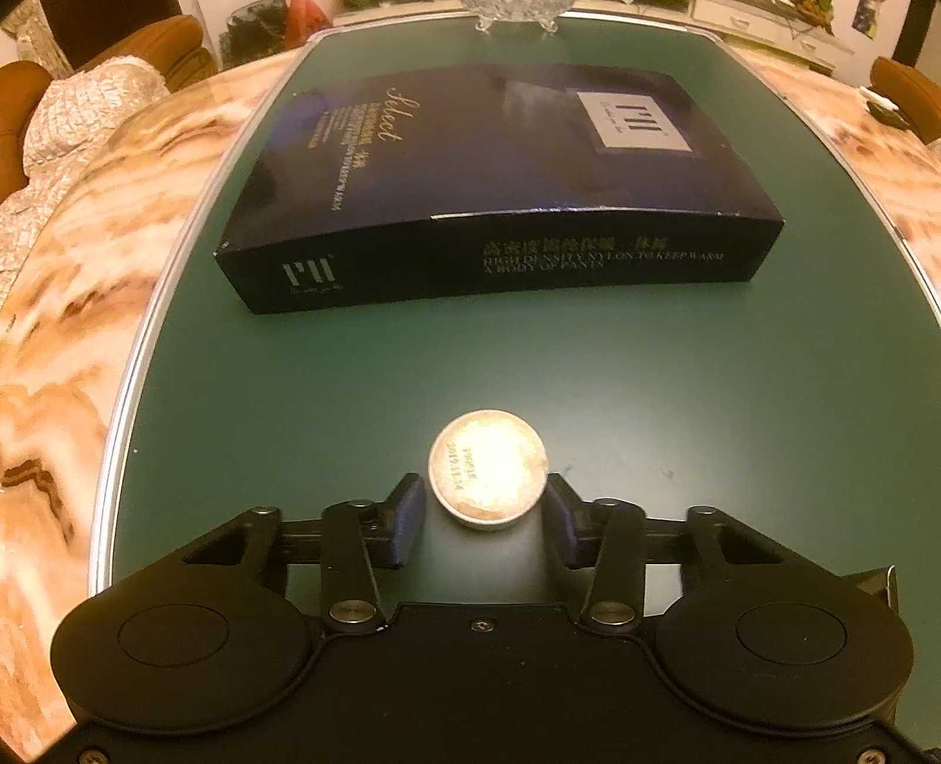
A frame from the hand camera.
1. Teleop here, how wide is the small round white tin so I can set the jaws?
1.6 inches or so.
2. What distance is the flat dark blue box from the camera at?
Close to 6.9 inches.
